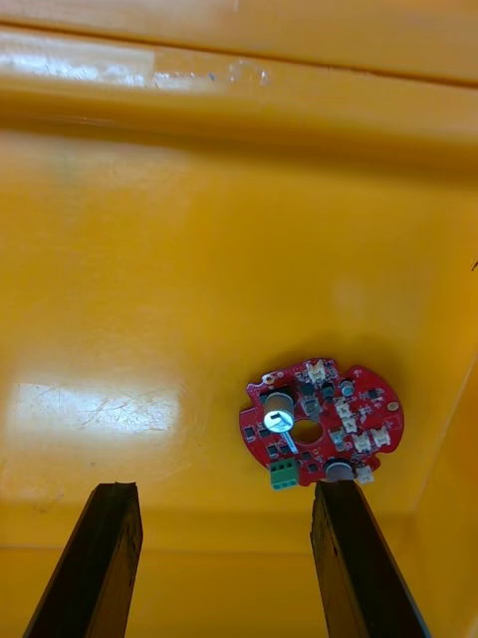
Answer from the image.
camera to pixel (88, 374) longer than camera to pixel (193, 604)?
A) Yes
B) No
B
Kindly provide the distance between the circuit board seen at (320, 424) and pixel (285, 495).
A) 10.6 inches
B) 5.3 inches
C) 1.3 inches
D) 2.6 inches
D
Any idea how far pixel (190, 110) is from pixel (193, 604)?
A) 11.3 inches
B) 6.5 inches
A
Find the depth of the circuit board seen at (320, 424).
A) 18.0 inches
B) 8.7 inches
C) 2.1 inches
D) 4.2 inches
B
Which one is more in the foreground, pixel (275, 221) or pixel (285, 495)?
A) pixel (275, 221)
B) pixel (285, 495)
A
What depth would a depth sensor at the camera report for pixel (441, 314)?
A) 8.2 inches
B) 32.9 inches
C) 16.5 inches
A
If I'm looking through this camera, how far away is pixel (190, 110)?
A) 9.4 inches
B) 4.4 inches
B
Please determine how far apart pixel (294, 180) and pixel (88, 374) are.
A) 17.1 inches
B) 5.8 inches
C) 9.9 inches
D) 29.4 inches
B
